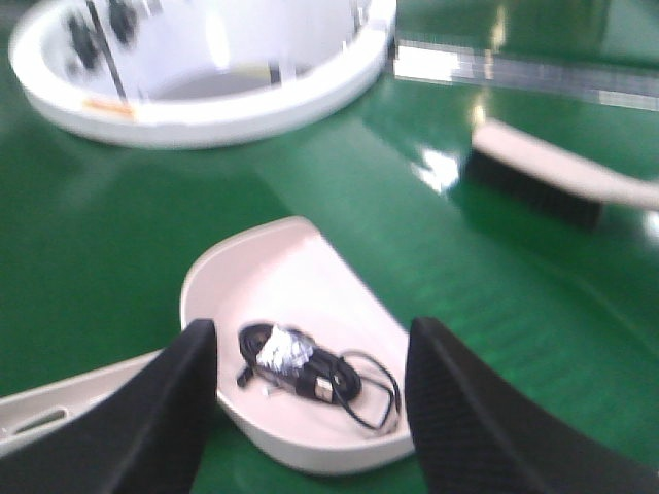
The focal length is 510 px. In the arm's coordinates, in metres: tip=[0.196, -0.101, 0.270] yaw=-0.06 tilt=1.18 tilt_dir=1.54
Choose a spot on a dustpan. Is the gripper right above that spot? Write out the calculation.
Dustpan: pixel (279, 279)
Going straight down, the gripper lands: below the picture
Offset right in the picture ≈ -0.045 m
Offset up in the picture ≈ 0.232 m
Picture right, in the arm's axes = (cos(yaw), sin(yaw)) = (cos(-0.06), sin(-0.06)) = (0.998, -0.060)
Picture up, in the arm's axes = (-sin(yaw), cos(yaw)) = (0.060, 0.998)
Move = offset right × picture right + offset up × picture up = -0.045 × (0.998, -0.060) + 0.232 × (0.060, 0.998) = (-0.031, 0.234) m
New position = tip + move = (0.196, -0.101) + (-0.031, 0.234) = (0.165, 0.133) m
Length of the move = √((-0.031)² + 0.234²) = 0.236 m
Lined up (within 0.02 m)? 0.236 ≥ 0.02, so no
